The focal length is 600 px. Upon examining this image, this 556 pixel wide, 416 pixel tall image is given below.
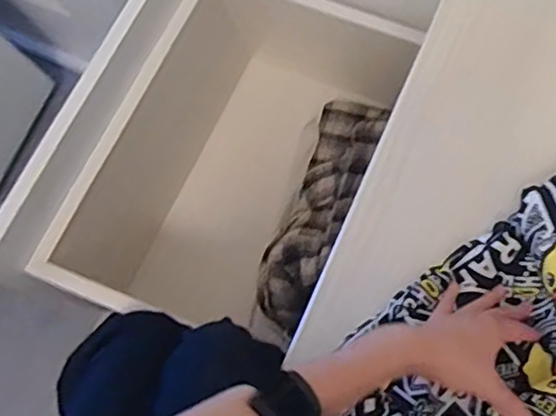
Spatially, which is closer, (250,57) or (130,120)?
(130,120)

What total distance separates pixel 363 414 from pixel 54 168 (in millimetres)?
438

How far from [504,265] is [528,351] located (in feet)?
0.261

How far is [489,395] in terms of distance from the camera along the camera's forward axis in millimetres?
424

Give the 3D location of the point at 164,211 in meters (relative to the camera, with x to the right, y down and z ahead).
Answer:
(-0.161, 0.004, 0.943)

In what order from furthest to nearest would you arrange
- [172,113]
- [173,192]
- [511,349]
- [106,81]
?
1. [173,192]
2. [172,113]
3. [106,81]
4. [511,349]

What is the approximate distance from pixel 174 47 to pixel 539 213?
508 mm

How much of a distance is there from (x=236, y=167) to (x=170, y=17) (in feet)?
0.871

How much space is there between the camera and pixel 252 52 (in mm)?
978

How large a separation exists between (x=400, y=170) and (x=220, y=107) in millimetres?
449

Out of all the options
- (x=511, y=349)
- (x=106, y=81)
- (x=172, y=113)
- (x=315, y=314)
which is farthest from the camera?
(x=172, y=113)

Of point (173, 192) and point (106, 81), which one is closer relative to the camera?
point (106, 81)

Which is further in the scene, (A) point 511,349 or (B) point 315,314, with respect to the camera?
(B) point 315,314

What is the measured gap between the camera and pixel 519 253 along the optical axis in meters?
0.516

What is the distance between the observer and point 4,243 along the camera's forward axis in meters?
0.702

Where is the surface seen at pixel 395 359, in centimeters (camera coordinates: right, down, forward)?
(8.1, 10.4, 40.4)

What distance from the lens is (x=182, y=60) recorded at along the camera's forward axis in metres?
0.803

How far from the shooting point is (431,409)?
1.597 ft

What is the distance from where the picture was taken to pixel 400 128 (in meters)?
0.601

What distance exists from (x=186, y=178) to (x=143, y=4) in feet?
0.953

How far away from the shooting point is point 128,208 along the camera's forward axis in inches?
33.57

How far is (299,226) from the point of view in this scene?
738 millimetres

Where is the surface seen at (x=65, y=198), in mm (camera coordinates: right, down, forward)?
(-232, -12, 739)
